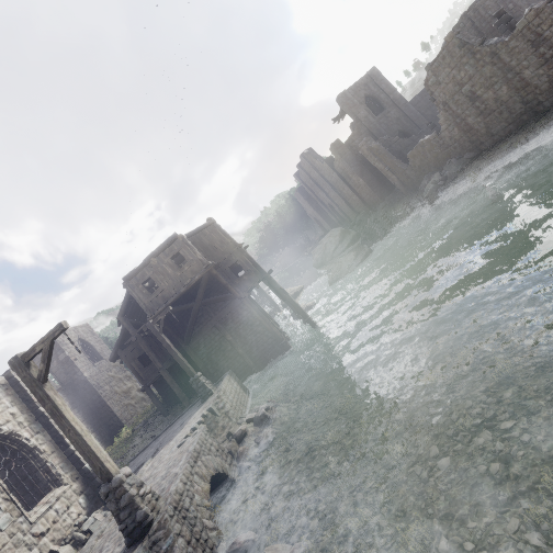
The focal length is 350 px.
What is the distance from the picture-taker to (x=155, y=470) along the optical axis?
502 inches

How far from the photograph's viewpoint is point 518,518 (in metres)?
4.68

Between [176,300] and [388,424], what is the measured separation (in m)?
16.3

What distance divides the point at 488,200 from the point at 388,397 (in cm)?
1384

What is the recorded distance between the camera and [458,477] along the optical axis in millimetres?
5807

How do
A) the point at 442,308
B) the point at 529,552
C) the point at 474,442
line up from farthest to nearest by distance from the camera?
the point at 442,308
the point at 474,442
the point at 529,552

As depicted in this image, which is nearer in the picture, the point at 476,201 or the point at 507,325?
the point at 507,325

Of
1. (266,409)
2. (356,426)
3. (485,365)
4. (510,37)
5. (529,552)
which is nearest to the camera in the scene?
(529,552)

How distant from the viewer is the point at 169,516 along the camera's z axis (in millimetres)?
7703

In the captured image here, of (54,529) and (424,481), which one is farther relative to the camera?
(54,529)

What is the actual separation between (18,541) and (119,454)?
485 inches

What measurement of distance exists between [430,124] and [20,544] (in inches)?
1427

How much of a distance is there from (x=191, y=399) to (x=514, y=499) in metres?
25.5

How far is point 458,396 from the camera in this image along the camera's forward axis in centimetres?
745

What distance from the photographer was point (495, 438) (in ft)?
19.5

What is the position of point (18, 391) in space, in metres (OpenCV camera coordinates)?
(-10.56, 4.62, 14.53)

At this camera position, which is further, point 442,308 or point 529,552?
point 442,308

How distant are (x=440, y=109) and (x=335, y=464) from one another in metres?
25.7

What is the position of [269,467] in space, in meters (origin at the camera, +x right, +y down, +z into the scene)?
(-0.21, 5.28, 10.25)

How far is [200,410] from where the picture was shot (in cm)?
1627

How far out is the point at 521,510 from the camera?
186 inches

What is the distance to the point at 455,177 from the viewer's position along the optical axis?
26.2 metres

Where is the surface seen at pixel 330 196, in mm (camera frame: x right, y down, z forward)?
(8483, -12644, 54352)
